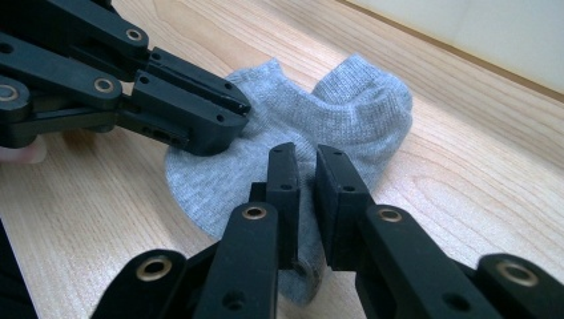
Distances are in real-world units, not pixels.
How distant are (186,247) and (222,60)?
0.111m

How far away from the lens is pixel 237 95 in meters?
0.101

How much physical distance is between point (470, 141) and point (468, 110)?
19 millimetres

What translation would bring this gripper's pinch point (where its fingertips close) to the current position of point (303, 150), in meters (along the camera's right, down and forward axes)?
(-0.001, -0.009, -0.015)

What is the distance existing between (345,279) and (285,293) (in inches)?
1.02

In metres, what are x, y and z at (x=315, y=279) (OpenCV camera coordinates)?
(0.010, 0.035, 0.083)

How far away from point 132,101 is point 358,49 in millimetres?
129

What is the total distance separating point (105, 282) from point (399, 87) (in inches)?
4.89

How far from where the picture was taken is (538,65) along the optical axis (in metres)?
0.134

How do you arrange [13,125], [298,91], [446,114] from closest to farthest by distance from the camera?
[13,125], [298,91], [446,114]

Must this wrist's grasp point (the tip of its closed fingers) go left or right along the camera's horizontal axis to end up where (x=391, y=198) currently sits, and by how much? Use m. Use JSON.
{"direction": "right", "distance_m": 0.035}

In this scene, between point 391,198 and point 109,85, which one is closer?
point 109,85

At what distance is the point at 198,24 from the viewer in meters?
0.195

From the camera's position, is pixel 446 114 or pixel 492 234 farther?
pixel 446 114

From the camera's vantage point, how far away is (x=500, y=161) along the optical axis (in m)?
0.122

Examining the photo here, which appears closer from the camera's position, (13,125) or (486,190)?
(13,125)

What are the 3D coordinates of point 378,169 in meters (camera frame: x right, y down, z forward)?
(0.034, 0.004, 0.101)

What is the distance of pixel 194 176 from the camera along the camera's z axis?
9.4 cm

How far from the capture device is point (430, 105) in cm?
14.2

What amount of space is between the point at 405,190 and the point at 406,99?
0.041 meters

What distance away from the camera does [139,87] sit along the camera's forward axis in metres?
0.090

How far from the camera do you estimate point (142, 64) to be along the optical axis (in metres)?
0.104

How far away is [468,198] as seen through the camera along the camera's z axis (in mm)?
114

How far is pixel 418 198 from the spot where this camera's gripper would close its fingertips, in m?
0.047

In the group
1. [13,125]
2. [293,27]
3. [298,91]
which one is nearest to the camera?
[13,125]

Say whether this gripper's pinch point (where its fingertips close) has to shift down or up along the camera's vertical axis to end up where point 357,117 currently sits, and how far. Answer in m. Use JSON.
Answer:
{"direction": "up", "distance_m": 0.020}

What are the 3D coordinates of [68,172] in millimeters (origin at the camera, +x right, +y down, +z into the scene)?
(-99, 6, 134)
